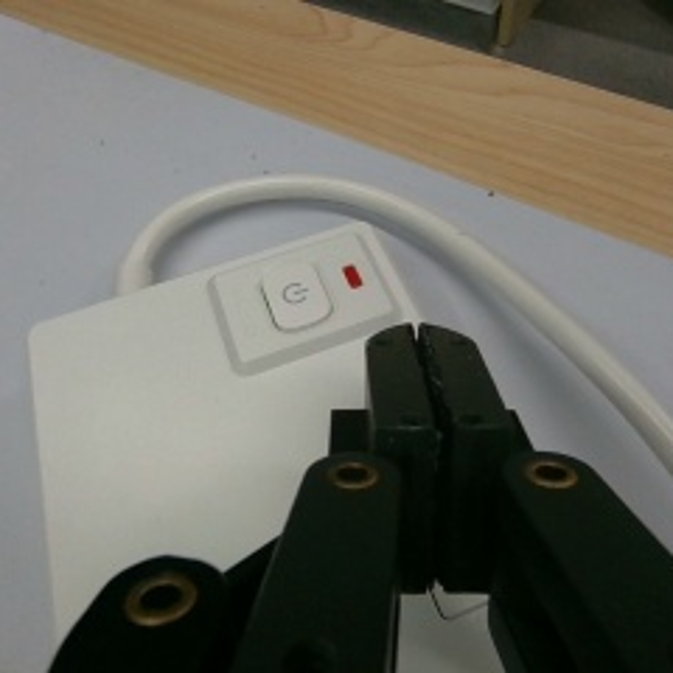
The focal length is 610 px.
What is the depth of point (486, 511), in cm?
7.7
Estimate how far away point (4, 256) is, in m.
0.186
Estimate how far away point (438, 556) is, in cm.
8.1
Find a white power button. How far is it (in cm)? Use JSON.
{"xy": [295, 295], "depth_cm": 13.8}
